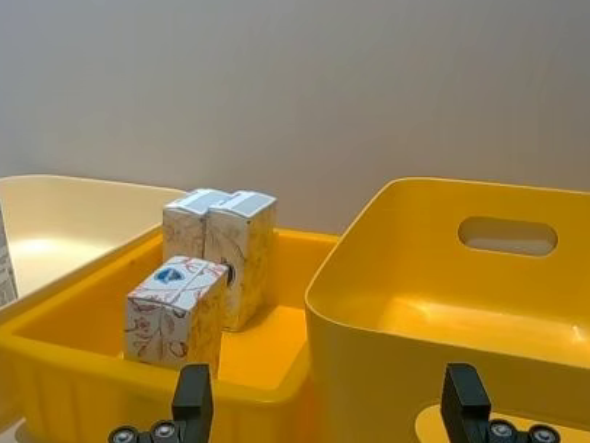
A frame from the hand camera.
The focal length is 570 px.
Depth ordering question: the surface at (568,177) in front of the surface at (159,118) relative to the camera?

Yes.

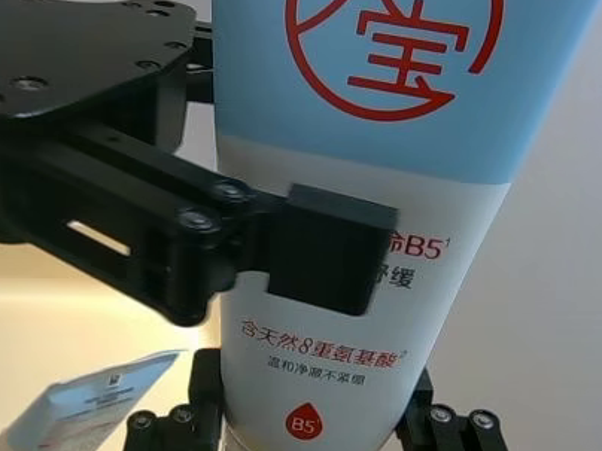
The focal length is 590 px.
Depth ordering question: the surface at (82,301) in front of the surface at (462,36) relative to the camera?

No.

